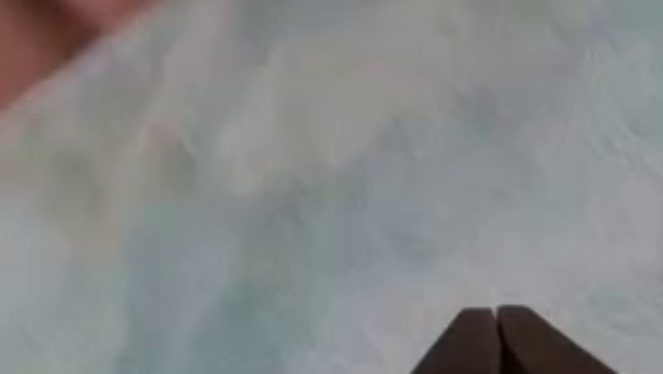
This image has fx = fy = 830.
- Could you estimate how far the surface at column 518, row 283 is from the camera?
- around 19 centimeters
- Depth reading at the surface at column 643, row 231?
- around 18 centimeters
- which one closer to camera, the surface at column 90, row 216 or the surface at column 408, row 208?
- the surface at column 408, row 208
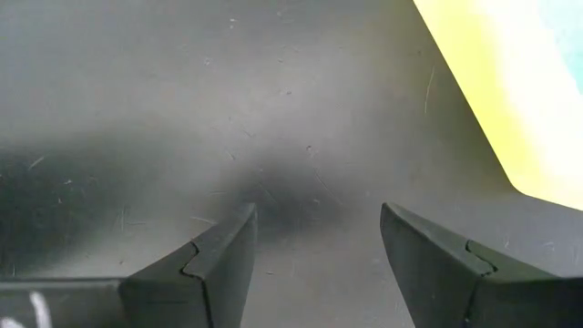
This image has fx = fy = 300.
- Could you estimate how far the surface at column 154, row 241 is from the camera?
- around 17 centimeters
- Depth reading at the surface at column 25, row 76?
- around 17 centimeters
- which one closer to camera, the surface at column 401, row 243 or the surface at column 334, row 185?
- the surface at column 401, row 243
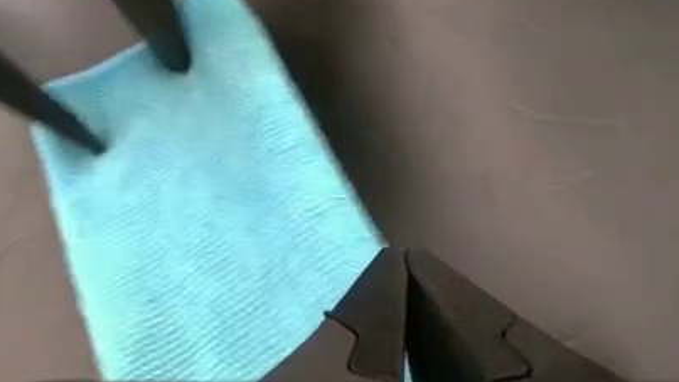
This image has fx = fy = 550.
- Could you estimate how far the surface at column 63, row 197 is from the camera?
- around 18 centimeters
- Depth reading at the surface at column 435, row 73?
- around 15 centimeters
